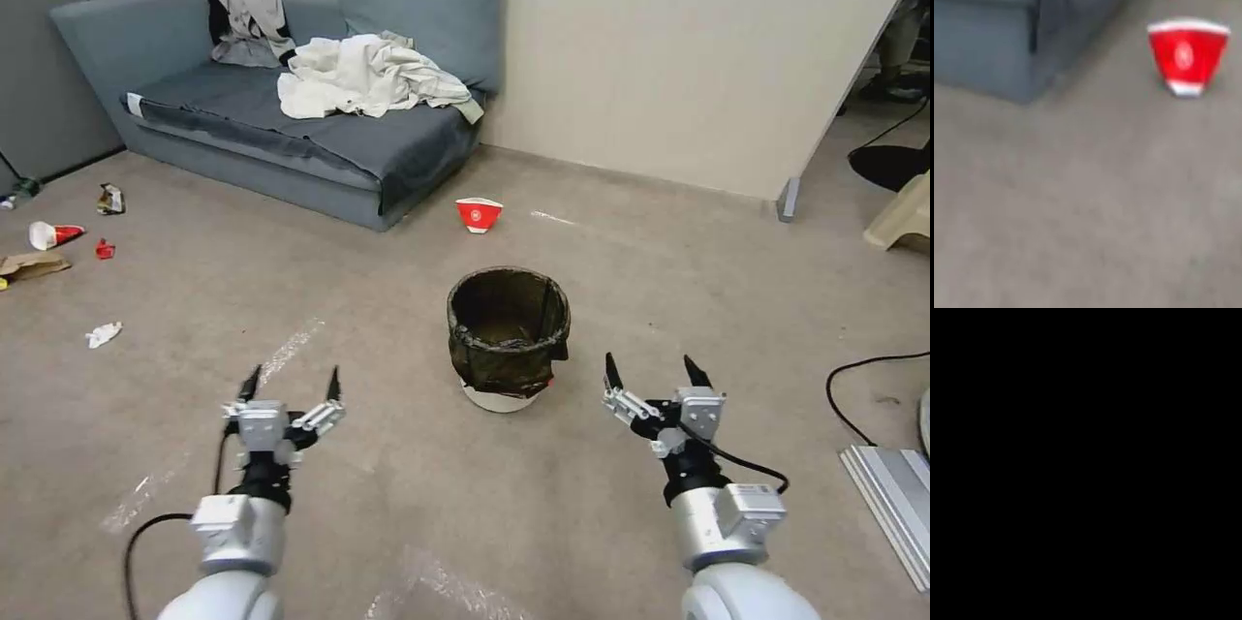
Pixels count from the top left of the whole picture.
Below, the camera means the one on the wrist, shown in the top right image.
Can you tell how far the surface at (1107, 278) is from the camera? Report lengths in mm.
717 mm
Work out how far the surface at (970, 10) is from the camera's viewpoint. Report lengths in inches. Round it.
39 in
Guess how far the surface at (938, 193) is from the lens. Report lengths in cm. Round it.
82 cm
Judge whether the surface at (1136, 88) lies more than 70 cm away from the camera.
yes
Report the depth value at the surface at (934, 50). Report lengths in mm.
1079 mm
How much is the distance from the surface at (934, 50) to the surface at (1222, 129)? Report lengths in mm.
590 mm
